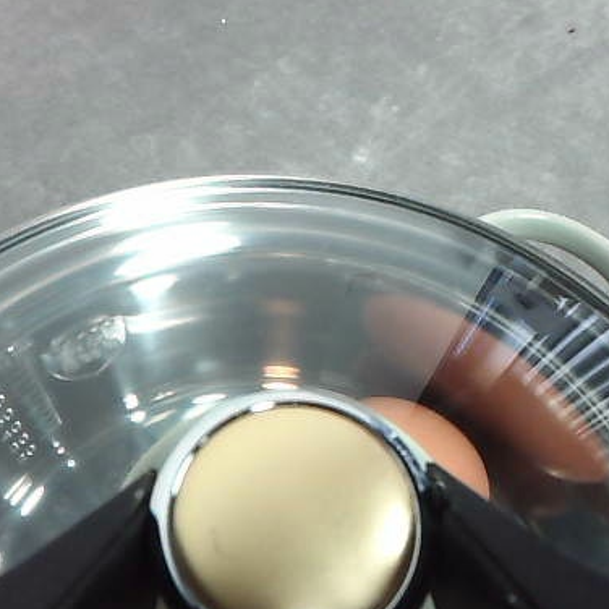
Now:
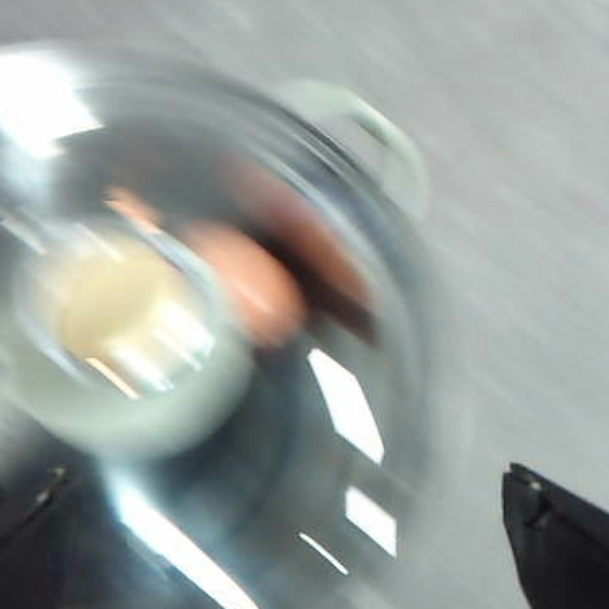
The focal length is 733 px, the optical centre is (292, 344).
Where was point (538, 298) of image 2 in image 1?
out of view
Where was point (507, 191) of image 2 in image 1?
out of view
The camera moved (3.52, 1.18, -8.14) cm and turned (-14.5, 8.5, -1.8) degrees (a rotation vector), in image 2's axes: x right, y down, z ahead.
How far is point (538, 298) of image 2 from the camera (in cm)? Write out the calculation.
Match in image 1: out of view, so can't triangulate
Depth by eye ~ 44.6 cm
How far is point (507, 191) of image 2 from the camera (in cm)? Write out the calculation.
Match in image 1: out of view, so can't triangulate
Depth by eye ~ 46.1 cm
